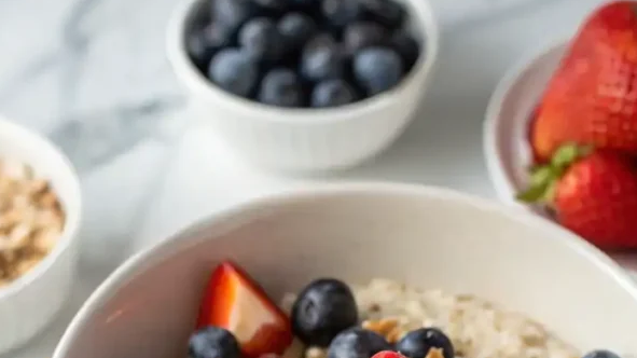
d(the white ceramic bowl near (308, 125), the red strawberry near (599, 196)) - 3.5 inches
